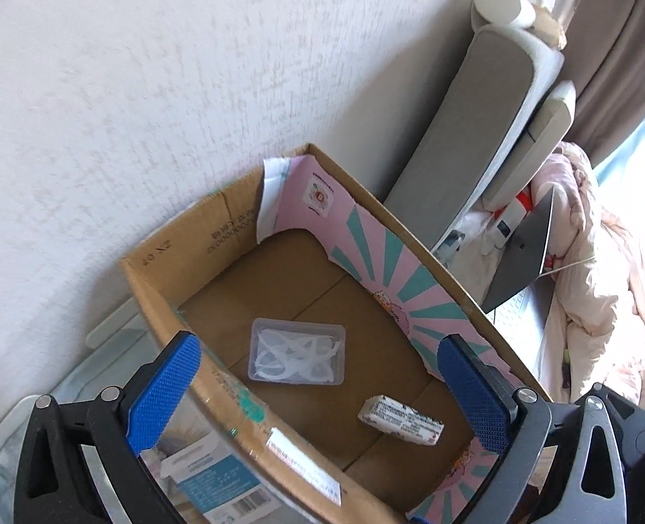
(1) distance camera the spot at pixel [237, 91]
(A) 68 mm
(B) 145 mm
Solution: B
(2) Could you figure out which of the spot at pixel [102, 361] and the spot at pixel [172, 115] is farther away?
(A) the spot at pixel [172, 115]
(B) the spot at pixel [102, 361]
Solution: B
(3) what is distance of the spot at pixel [339, 456] to the camera
(A) 341 mm
(B) 208 mm
(C) 128 mm
Solution: B
